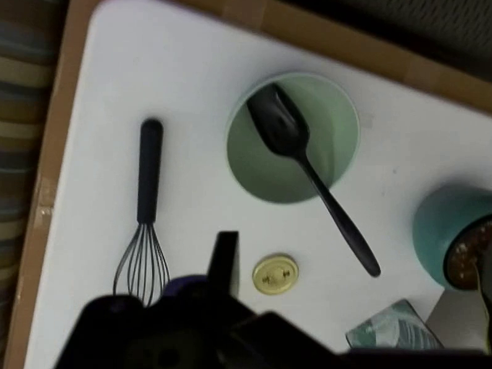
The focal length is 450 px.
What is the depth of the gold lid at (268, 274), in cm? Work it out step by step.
True size ≈ 6.6 cm
Edge pixels: (252, 274), (297, 274)
Size in pixels = 297 - 252 = 45 px
Depth = focal length × true size / size in pixels = 450 × 6.6 / 45 = 66.0 cm
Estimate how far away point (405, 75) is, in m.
0.592
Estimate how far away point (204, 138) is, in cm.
52.8
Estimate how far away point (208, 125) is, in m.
0.522
